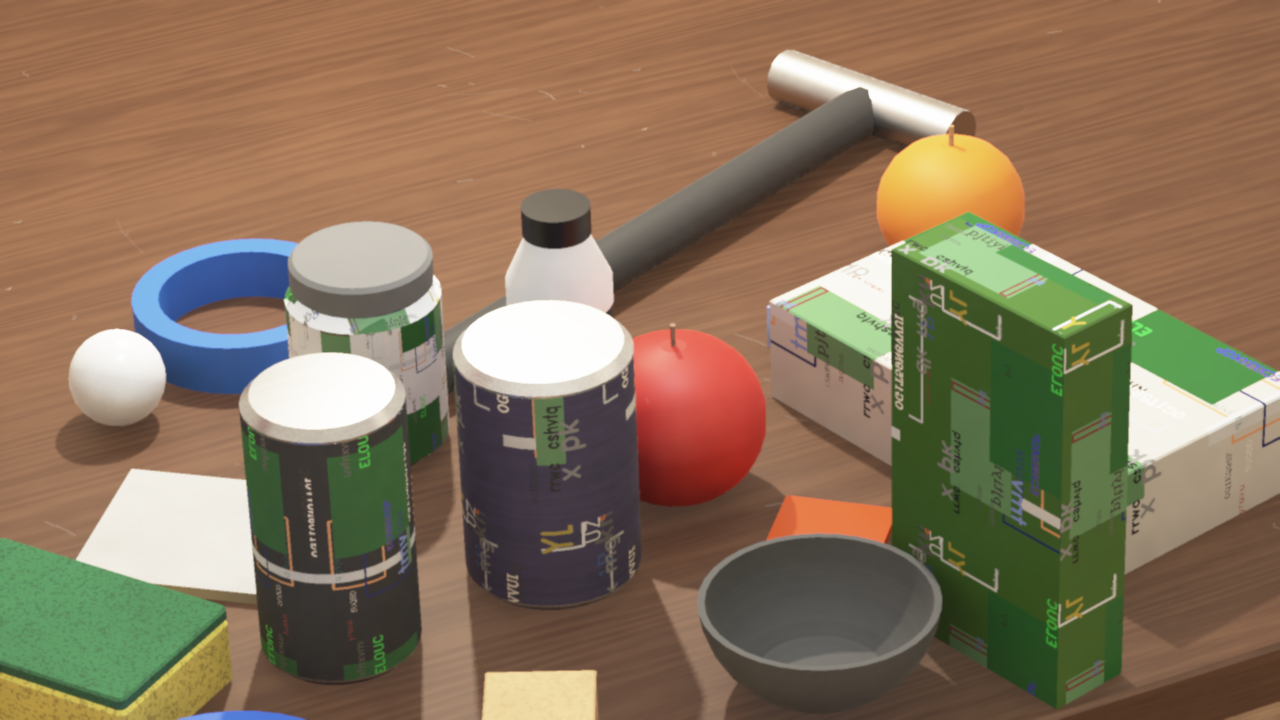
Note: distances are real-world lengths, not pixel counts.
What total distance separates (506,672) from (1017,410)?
22.6 cm

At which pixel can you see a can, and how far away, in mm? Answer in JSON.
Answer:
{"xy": [331, 517], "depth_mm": 1705}

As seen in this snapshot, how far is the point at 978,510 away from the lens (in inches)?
67.41

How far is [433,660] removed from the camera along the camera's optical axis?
5.788 feet

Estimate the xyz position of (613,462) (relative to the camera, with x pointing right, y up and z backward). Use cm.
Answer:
(-1.1, -4.2, -176.6)

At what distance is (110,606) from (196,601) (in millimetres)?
35

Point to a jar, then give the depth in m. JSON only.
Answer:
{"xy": [375, 314], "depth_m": 1.843}

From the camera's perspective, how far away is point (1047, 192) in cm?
208.8

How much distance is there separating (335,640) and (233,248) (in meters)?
0.332

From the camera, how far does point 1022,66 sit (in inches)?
86.72

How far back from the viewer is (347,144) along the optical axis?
2.153 m

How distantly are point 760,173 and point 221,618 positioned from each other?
0.447 meters

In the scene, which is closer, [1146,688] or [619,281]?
[1146,688]

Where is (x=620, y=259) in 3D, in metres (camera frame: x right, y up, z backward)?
(-0.009, 0.047, -2.003)

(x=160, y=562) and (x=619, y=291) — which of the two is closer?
(x=160, y=562)

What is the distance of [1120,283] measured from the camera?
2.010m

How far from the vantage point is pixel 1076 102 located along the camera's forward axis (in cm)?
216.7

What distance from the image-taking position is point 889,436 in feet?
6.143

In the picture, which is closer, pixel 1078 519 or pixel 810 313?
pixel 1078 519
